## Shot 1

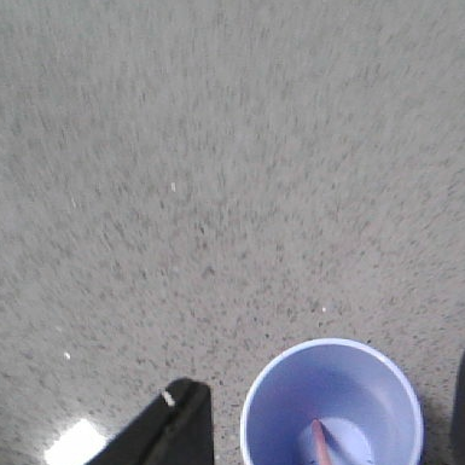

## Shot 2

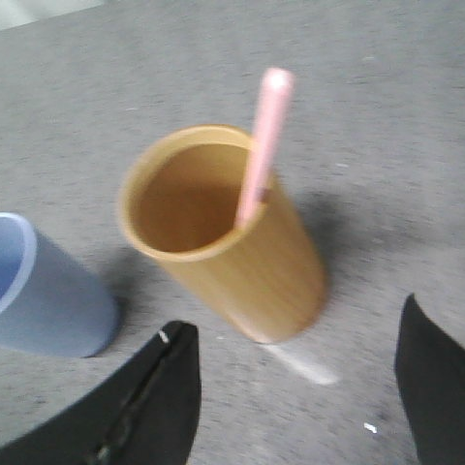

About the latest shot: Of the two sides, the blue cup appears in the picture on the left.
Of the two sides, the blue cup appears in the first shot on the right.
